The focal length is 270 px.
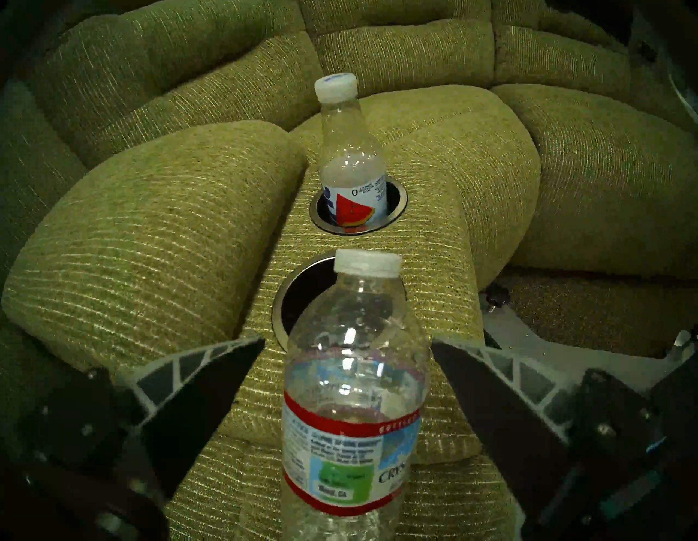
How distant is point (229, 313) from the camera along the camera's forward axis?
19.2cm

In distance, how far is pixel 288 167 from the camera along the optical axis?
307mm

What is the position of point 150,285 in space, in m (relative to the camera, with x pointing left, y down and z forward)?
(0.123, 0.010, 0.154)

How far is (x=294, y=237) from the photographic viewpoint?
272 millimetres

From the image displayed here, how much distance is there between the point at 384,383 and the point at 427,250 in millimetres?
166

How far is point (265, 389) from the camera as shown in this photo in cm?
17.6

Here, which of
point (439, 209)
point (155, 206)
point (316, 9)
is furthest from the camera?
point (316, 9)

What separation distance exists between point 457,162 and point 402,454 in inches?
18.23

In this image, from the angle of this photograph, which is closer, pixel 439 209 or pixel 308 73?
pixel 439 209

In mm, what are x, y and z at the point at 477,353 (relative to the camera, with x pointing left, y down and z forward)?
(-44, 28, 86)

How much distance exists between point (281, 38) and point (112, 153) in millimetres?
473

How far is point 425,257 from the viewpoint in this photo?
8.92 inches

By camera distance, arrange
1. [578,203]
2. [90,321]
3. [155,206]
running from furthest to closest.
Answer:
[578,203]
[155,206]
[90,321]

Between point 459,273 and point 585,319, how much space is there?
728 mm

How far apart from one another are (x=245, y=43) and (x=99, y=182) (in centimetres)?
50.8

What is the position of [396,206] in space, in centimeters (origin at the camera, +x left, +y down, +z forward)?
(-5.4, -6.7, 28.4)

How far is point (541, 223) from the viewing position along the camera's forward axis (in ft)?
1.911

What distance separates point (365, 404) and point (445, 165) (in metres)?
0.442

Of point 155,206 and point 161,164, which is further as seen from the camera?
point 161,164

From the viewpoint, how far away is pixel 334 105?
208mm

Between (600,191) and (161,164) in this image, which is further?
(600,191)

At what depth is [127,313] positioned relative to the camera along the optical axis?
0.466 feet

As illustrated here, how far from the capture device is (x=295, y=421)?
0.086 m
